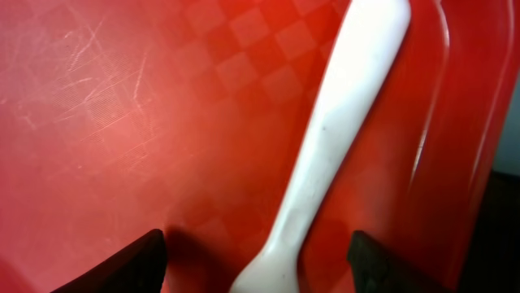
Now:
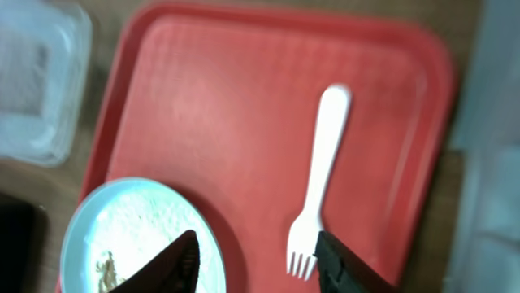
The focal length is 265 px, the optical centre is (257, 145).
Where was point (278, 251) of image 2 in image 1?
out of view
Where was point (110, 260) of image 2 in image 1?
out of view
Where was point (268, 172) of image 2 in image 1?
[124, 220]
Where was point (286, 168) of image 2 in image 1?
[165, 211]
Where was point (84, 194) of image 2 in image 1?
out of view
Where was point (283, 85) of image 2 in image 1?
[161, 20]
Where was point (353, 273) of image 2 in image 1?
on the gripper
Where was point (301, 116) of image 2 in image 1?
[200, 94]
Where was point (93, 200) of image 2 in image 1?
out of view
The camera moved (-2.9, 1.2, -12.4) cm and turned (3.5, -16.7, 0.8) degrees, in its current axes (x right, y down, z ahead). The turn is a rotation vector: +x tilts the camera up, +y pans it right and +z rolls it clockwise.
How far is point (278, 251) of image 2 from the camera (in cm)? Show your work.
Match in image 1: out of view, so can't triangulate
Depth by eye ≈ 22.5 cm
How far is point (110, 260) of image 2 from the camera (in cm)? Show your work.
Match in image 1: out of view, so can't triangulate
Depth by eye ≈ 26.7 cm
